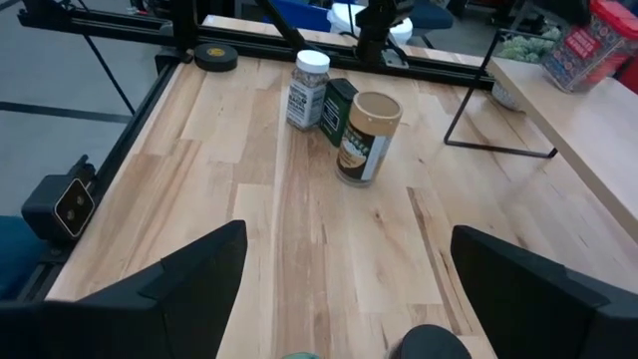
Which lateral direction decreases the gripper's distance from the white-lidded jar? Format: JSON
Answer: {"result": "left"}
The gripper stays where it is. In which sideways direction in the picture should the tan cylinder be moved to line up with it? Format: JSON
Answer: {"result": "left"}
